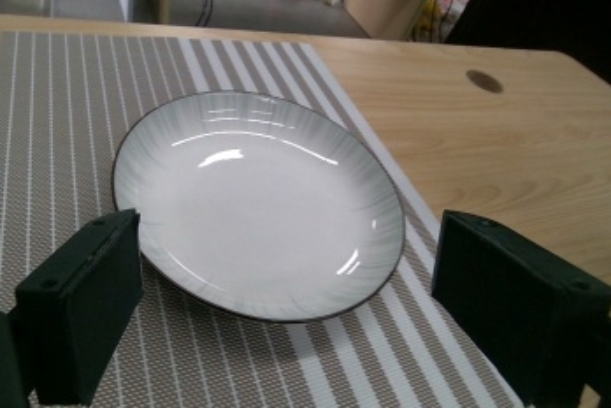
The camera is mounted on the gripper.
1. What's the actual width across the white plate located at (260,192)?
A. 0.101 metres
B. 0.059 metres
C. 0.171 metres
C
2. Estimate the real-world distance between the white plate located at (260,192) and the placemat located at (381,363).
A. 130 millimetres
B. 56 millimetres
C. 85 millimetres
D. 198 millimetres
A
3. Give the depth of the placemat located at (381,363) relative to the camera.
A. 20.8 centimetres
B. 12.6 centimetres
A
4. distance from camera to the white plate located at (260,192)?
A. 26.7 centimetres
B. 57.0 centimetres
A
